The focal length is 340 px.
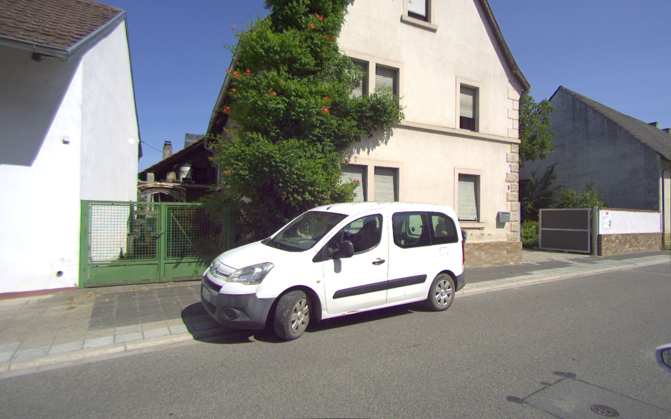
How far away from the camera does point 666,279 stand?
28.0 feet

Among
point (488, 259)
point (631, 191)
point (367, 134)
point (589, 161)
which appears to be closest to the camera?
point (367, 134)

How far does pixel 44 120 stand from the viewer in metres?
6.09

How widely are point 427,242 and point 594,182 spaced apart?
20035 millimetres

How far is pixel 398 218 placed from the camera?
5.24 m

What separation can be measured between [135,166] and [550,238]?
58.6ft

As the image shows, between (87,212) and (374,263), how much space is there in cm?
558

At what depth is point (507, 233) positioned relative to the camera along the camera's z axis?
37.2 ft

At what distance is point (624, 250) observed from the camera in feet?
49.9

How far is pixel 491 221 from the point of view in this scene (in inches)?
435

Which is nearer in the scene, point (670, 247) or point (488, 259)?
point (488, 259)

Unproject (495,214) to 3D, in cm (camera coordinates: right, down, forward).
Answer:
(504, 7, 1105)

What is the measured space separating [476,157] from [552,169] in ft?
49.6

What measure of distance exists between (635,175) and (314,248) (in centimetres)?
2161

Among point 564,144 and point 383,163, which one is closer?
point 383,163

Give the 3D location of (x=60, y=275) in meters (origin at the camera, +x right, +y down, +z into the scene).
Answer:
(-5.00, 1.10, 6.21)

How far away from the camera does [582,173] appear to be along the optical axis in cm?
2077

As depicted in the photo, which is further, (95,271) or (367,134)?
(367,134)

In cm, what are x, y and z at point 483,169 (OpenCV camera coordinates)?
(460, -130, 1088)

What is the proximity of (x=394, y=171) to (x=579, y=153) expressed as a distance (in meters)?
17.6

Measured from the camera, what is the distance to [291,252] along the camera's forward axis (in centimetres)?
445

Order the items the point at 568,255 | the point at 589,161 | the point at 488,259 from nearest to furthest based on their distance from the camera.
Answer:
the point at 488,259, the point at 568,255, the point at 589,161

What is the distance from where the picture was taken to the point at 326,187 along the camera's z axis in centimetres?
847
